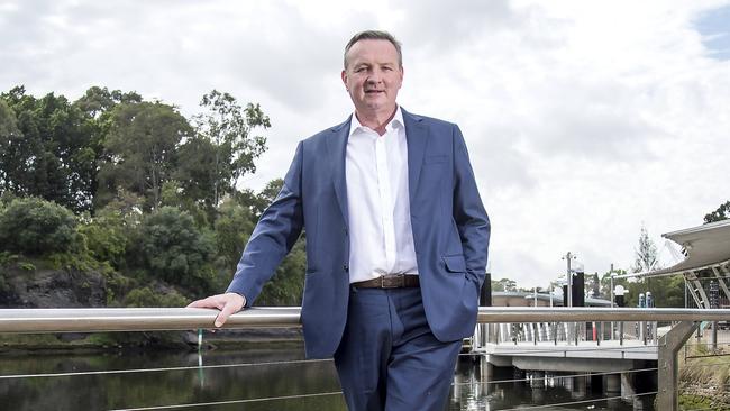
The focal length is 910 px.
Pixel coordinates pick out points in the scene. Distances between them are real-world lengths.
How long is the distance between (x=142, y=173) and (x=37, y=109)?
6687 millimetres

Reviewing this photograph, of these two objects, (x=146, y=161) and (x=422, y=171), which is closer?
(x=422, y=171)

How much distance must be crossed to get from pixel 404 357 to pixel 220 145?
45.4 metres

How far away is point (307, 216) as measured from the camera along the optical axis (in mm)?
2154

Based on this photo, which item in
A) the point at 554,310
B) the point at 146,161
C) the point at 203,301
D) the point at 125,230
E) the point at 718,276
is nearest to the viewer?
the point at 203,301

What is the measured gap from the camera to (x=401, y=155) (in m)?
2.13

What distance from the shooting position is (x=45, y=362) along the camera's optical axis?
2792 cm

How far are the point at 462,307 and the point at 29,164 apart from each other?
147 ft

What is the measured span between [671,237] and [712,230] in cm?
117

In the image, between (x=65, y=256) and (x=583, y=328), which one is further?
(x=65, y=256)

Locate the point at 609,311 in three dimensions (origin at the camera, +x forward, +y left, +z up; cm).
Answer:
(292, -79, -34)

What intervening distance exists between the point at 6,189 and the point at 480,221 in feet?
145

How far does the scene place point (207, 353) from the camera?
114 ft

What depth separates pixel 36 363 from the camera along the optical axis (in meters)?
27.5

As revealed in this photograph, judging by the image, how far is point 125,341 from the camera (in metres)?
33.6

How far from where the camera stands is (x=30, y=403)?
19.1 meters

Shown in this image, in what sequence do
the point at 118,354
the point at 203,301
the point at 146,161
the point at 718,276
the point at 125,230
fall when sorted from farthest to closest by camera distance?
1. the point at 146,161
2. the point at 125,230
3. the point at 118,354
4. the point at 718,276
5. the point at 203,301

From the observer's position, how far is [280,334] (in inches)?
1533

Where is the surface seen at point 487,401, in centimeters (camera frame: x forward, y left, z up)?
(1798, -244, -389)

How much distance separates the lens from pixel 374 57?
6.87 feet

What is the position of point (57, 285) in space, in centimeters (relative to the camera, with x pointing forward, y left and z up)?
(3331, 1129, -295)

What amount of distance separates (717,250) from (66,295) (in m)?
23.7

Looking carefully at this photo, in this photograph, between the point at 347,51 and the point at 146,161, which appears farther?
the point at 146,161
